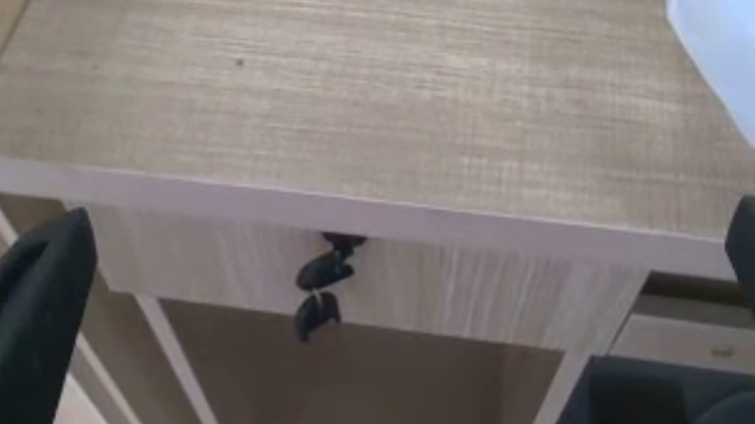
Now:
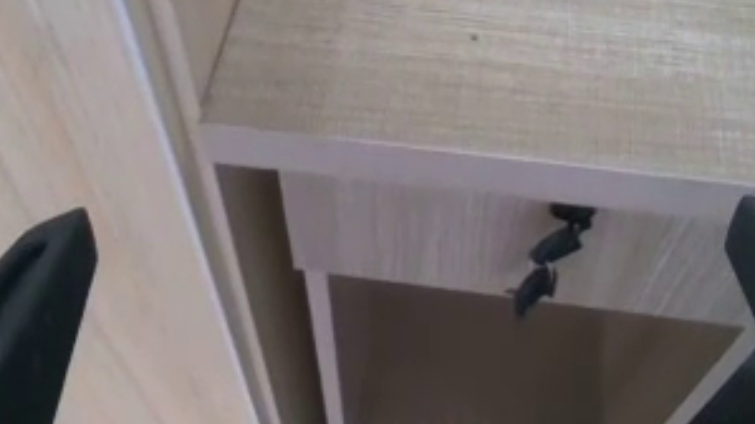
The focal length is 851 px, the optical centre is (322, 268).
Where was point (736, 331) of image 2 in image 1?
[556, 353]
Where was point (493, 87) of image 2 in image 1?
[249, 113]
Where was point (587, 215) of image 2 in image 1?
[354, 243]
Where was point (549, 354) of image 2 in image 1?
[453, 366]
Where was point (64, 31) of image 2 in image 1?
out of view
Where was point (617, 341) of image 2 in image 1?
[513, 354]
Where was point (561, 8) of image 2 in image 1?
[333, 32]
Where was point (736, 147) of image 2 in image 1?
[480, 174]
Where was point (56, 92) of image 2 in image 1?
out of view
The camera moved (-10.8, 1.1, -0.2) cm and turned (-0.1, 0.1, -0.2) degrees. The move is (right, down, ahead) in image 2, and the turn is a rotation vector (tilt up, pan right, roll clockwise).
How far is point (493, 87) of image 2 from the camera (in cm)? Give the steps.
Same point in image 1: (249, 113)
Lens distortion: small
Corrected for the turn = (249, 113) rotated by (0.1, -0.1, 0.2) degrees = (248, 111)
Parallax in x = 248 - 493 = -245 px
Pixels from centre = 248 - 322 = -74 px
Depth = (focal length · move right - pixels from centre · move ahead) / parallax = (851 · (-10.8) - (-74) · (-0.2)) / (-245) = (-9190.8 - 14.8) / (-245) = -9205.6 / (-245) = 37.6 cm
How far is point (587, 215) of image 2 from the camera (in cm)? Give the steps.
Same point in image 1: (354, 243)
Lens distortion: small
Corrected for the turn = (354, 243) rotated by (0.1, -0.1, 0.2) degrees = (353, 242)
Parallax in x = 353 - 587 = -234 px
Pixels from centre = 353 - 322 = 31 px
Depth = (focal length · move right - pixels from centre · move ahead) / parallax = (851 · (-10.8) - 31 · (-0.2)) / (-234) = (-9190.8 - (-6.2)) / (-234) = -9184.6 / (-234) = 39.3 cm
